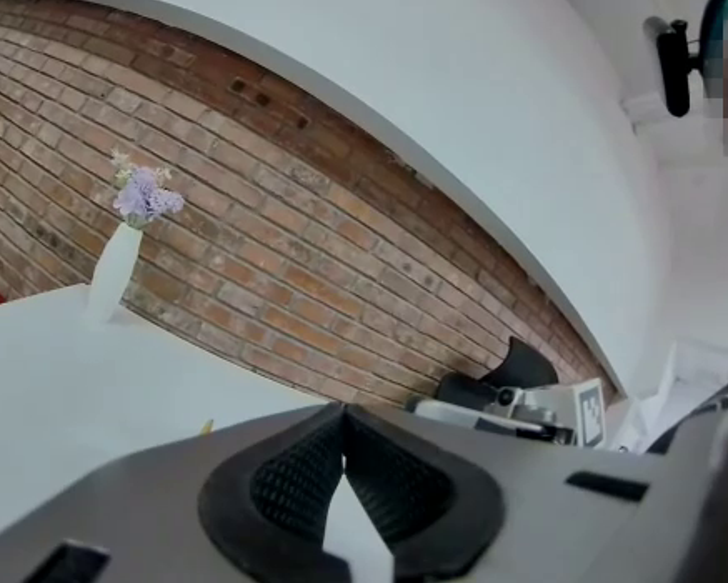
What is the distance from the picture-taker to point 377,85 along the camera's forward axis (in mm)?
463

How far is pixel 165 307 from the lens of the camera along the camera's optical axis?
1.700ft

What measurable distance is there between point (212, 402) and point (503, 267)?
973 mm

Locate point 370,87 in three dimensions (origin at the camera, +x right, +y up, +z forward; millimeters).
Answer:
(23, 448, 460)

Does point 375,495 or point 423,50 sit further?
point 423,50

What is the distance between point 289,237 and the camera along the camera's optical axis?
59.7 cm

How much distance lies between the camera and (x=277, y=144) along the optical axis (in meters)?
0.54

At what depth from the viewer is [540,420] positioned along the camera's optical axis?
0.18 meters

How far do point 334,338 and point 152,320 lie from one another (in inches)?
19.08

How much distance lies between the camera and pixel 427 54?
48.1 cm

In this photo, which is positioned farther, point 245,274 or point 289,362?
point 289,362

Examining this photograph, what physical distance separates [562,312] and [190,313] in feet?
4.92

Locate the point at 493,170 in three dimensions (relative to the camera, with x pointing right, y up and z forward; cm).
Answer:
(35.4, 32.0, 60.3)

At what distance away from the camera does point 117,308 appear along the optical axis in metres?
0.45

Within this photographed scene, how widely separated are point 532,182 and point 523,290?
44.6cm

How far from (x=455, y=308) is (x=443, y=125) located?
1.805ft

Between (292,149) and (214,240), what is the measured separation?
300 mm

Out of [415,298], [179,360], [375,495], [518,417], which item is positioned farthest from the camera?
[415,298]

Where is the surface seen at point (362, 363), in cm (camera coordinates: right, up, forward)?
(-0.3, -21.5, 73.4)

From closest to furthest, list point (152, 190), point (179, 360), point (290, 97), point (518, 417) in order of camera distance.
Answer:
point (518, 417) < point (152, 190) < point (179, 360) < point (290, 97)

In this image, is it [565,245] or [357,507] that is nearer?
[357,507]

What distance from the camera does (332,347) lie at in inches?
27.21

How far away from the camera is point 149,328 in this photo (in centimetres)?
48.1
